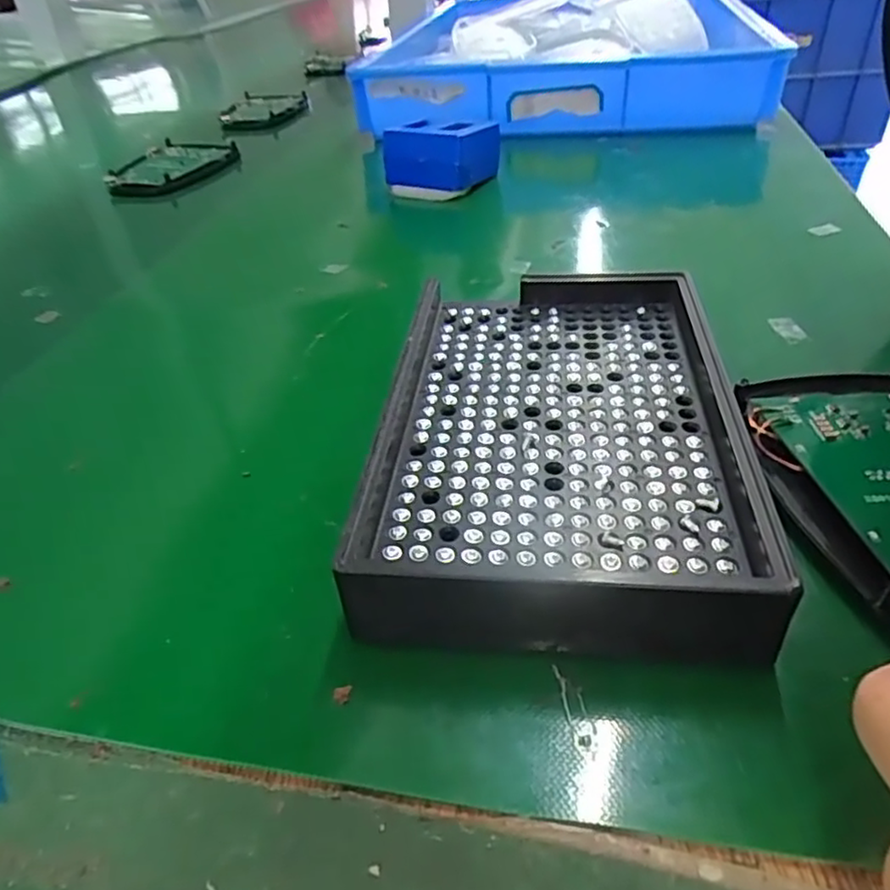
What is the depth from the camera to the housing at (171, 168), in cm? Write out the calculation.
Edge pixels: (110, 195), (233, 142)
True span across the line of sight: about 9.2 cm
Apparent span = sqrt((233 - 110)^2 + (195 - 142)^2) = 134 px
Focal length: about 660 px
Depth = focal length * true span / apparent span = 660 * 9.2 / 134 = 45.3 cm
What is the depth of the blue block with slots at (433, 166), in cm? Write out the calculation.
Edge pixels: (383, 162), (499, 162)
True span across the line of sight: about 6.6 cm
Apparent span = 499 - 383 = 116 px
Depth = focal length * true span / apparent span = 660 * 6.6 / 116 = 37.6 cm
